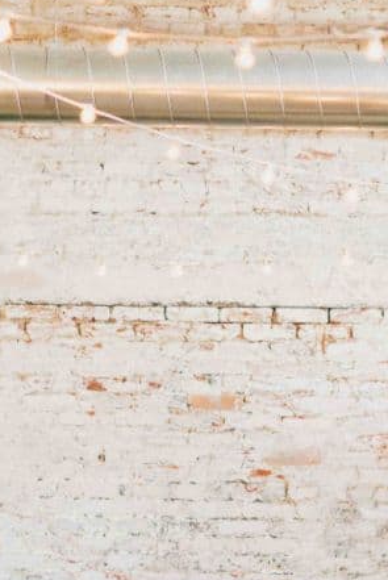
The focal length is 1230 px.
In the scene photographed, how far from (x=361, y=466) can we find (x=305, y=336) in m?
0.61

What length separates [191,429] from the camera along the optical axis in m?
5.41

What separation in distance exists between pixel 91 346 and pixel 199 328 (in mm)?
482

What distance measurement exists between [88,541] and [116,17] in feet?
7.64

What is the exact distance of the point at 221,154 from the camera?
18.1 feet

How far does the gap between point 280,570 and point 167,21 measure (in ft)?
8.12

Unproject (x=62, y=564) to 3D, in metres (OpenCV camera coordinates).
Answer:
(-0.56, 1.18, 5.36)

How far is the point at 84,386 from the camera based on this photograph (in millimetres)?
5443

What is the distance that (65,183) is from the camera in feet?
18.1

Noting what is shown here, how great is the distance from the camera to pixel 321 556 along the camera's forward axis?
534 cm

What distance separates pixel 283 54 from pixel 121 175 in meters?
1.03

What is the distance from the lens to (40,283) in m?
5.48

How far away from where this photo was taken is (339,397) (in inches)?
214

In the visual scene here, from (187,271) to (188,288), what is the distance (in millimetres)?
76

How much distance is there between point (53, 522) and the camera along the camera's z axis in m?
5.38

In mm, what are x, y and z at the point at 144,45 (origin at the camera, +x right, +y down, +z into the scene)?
(-227, -1107, 5523)

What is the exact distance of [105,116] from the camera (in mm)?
4844

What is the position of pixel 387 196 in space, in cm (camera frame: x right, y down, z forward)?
(87, -42, 549)
